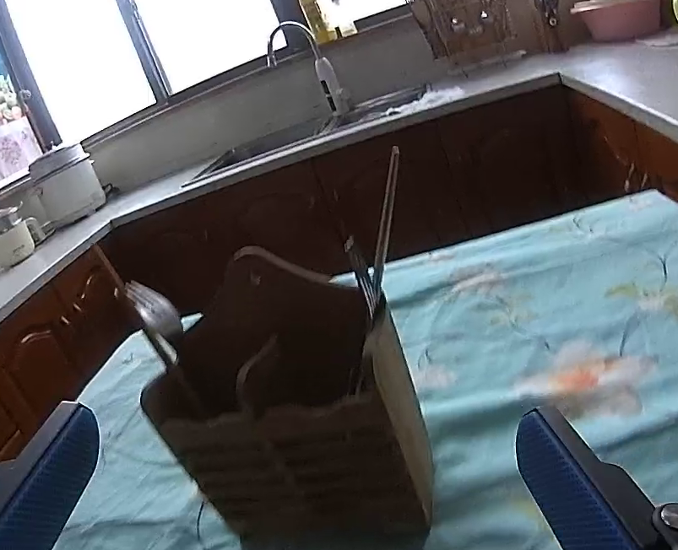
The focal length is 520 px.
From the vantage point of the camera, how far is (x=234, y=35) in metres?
1.971

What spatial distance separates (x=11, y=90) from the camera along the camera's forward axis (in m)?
2.033

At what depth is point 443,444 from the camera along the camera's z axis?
1.183ft

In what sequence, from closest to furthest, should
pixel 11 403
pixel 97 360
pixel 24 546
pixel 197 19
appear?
pixel 24 546
pixel 11 403
pixel 97 360
pixel 197 19

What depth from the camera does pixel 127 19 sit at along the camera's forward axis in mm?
1952

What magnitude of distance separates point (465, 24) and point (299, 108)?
0.729 meters

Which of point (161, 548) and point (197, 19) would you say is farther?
point (197, 19)

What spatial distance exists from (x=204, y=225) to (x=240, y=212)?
0.126 m

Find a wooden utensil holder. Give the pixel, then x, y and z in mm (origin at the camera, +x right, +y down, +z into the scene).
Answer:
[308, 462], at (-16, 108, 286)

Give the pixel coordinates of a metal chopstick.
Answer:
(387,202)

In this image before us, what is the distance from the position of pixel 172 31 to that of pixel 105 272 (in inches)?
45.44

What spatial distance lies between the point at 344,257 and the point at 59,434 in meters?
1.438

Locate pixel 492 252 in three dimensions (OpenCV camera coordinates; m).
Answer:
(0.176, -0.025, 0.579)

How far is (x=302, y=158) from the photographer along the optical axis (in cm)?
139.2

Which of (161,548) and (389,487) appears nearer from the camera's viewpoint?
(389,487)

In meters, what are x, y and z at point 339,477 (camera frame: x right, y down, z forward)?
(0.002, 0.118, 0.288)

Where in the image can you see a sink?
(271, 145)

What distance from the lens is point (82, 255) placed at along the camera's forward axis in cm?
142.6

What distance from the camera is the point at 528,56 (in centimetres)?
149.3

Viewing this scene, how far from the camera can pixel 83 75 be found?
6.909ft
